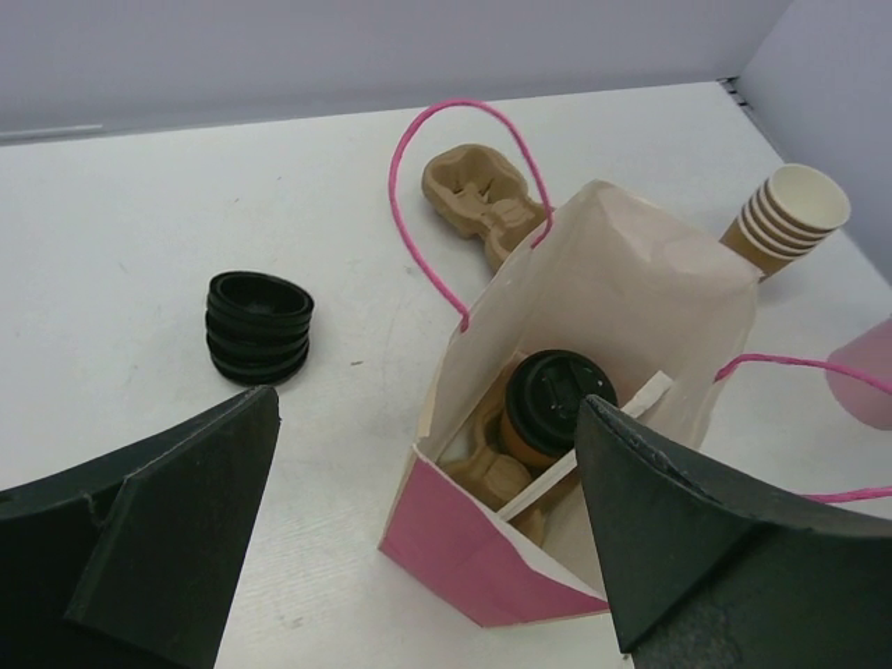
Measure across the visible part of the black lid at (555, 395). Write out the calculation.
Actual size ≈ 8.2 cm
Edges: (519, 434), (590, 361)
Apparent size = √((590 - 519)² + (434 - 361)²) = 102 px
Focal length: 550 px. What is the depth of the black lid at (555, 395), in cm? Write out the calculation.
Depth = focal length × actual size / apparent size = 550 × 8.2 / 102 = 44.2 cm
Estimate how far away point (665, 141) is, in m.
0.791
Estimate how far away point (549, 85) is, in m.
0.820
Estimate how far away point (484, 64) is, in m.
0.750
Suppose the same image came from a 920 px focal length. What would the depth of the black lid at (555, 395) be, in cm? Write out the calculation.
Depth = focal length × actual size / apparent size = 920 × 8.2 / 102 = 74.0 cm
